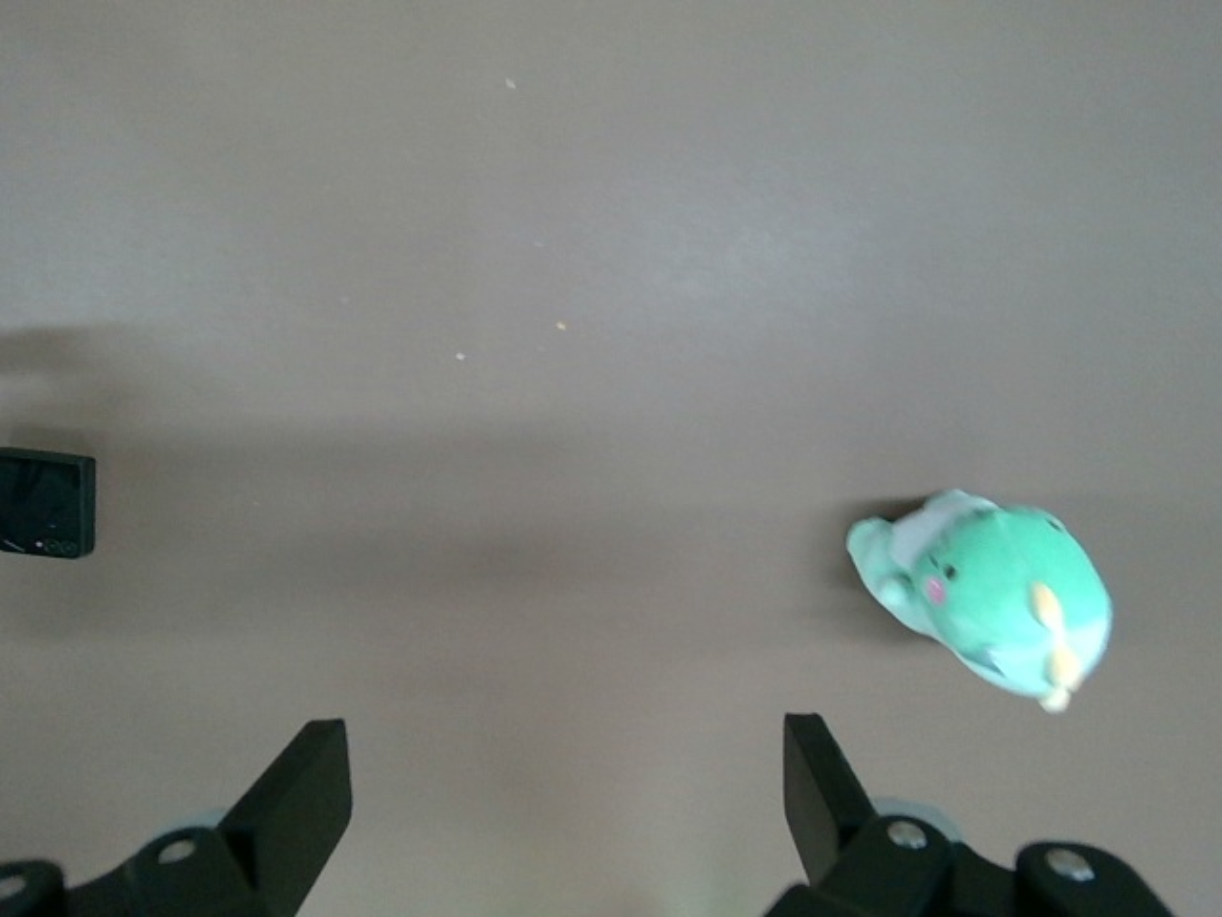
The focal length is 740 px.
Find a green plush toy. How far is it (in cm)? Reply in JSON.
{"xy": [986, 577], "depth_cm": 42.4}
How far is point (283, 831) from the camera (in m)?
0.119
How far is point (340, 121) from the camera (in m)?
0.541
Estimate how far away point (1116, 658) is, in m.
0.608
